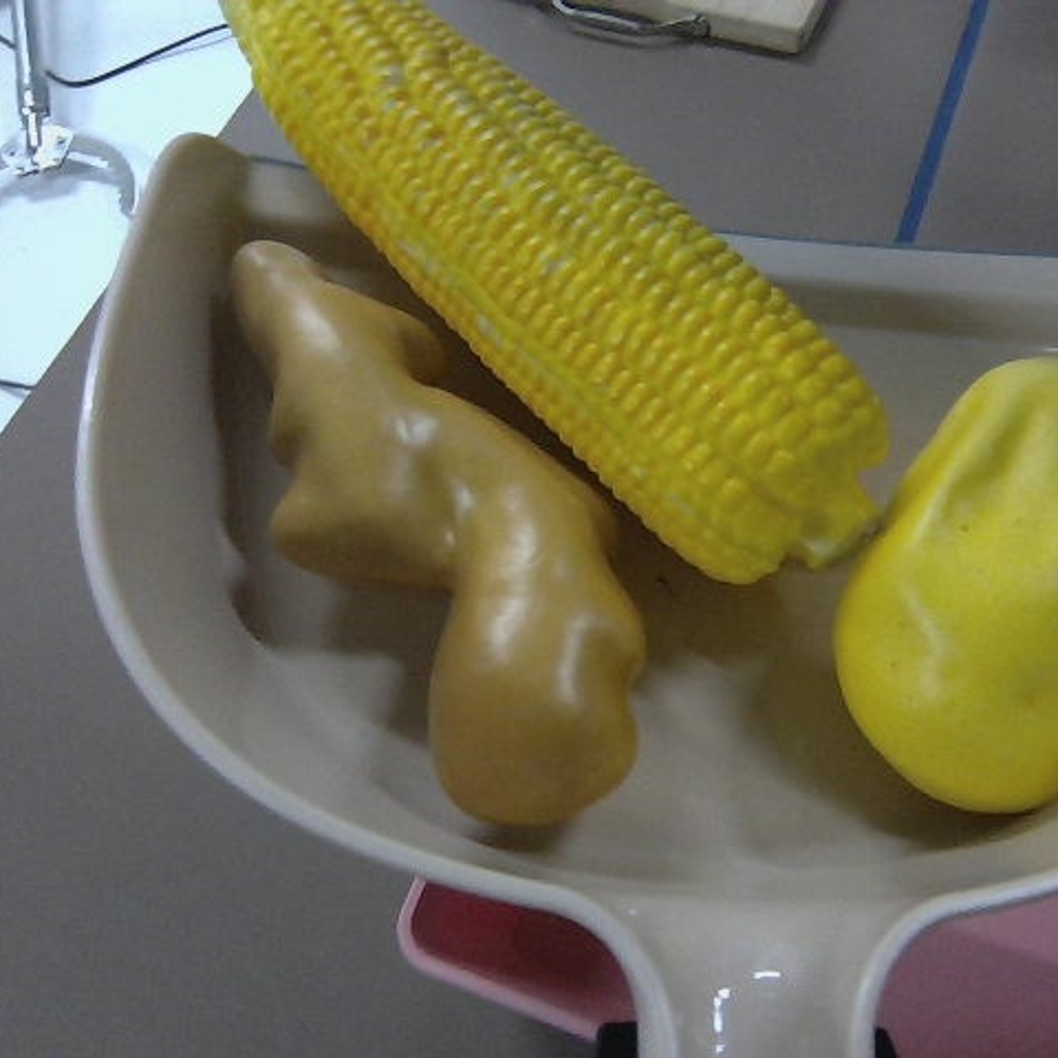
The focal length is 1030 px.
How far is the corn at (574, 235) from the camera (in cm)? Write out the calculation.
True size ≈ 4.4 cm
Opposite edges: (467, 343), (639, 171)
Size in pixels = √((639 − 467)² + (343 − 171)²) = 243 px
Depth = focal length × true size ÷ size in pixels = 1030 × 4.4 ÷ 243 = 18.7 cm
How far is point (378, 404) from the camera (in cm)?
18.5
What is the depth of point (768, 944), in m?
0.140
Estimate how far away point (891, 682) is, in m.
0.174
